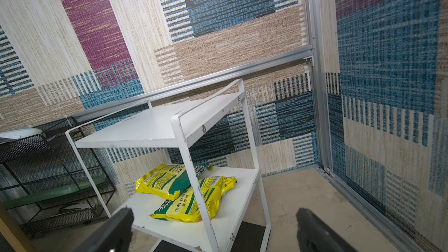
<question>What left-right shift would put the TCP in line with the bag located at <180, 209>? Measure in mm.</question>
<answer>left 65</answer>
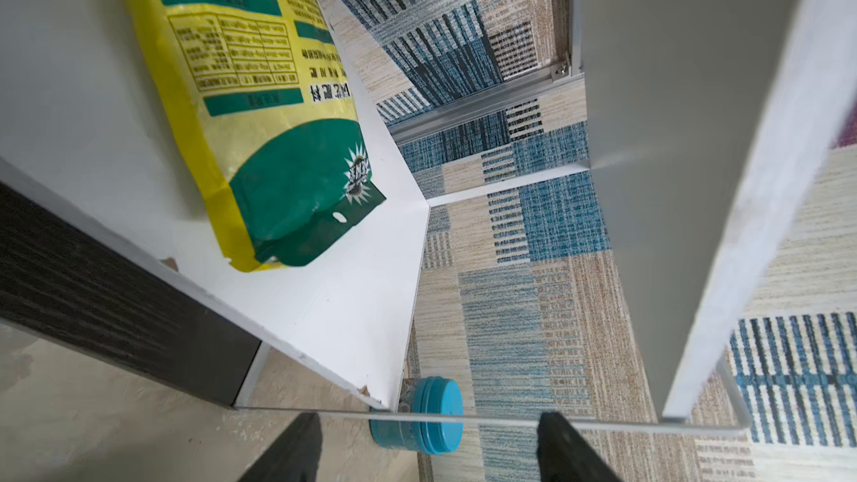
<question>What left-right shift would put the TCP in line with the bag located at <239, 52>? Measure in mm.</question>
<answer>left 72</answer>
